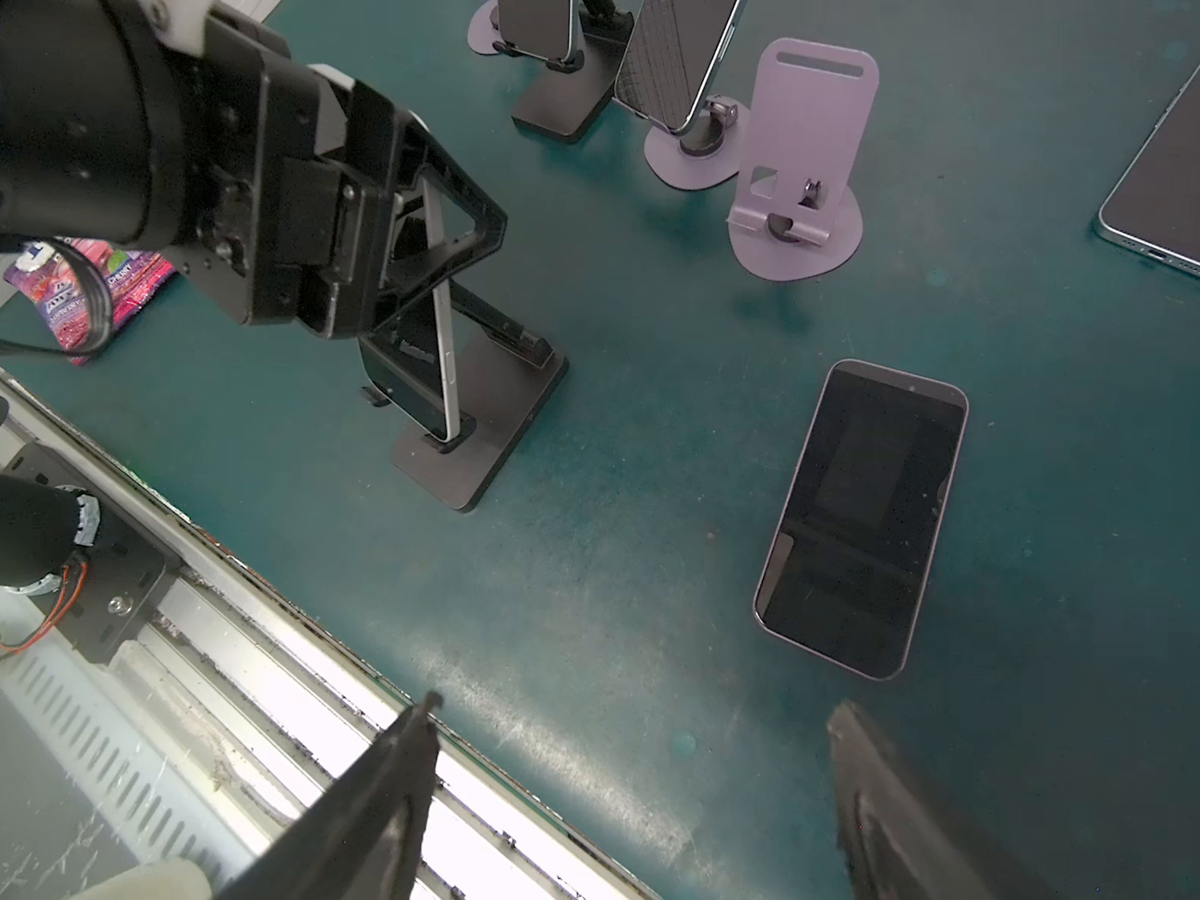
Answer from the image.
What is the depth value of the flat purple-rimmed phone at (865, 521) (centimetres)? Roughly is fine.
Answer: 26 centimetres.
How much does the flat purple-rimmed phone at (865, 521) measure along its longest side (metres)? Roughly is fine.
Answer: 0.15 metres.
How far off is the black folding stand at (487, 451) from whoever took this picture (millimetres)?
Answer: 316 millimetres.
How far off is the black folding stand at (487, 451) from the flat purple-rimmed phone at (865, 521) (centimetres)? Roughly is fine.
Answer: 22 centimetres.
